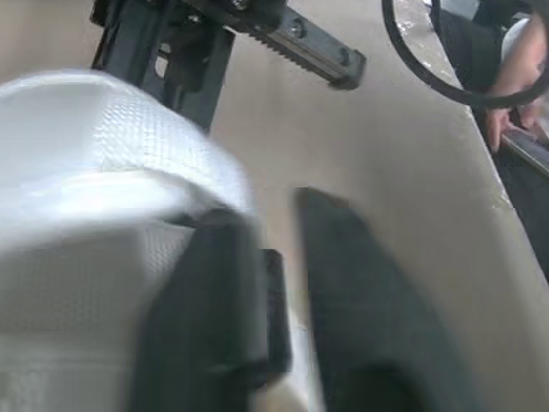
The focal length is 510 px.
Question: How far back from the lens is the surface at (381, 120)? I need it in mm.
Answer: 280 millimetres, roughly.

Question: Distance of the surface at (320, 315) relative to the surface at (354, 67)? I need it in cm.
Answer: That's roughly 11 centimetres.

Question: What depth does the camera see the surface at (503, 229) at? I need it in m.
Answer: It's 0.26 metres away.

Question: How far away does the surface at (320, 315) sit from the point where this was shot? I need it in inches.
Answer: Approximately 3 inches.

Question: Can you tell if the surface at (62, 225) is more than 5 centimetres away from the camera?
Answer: yes

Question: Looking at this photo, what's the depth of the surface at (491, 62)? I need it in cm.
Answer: Depth: 90 centimetres.

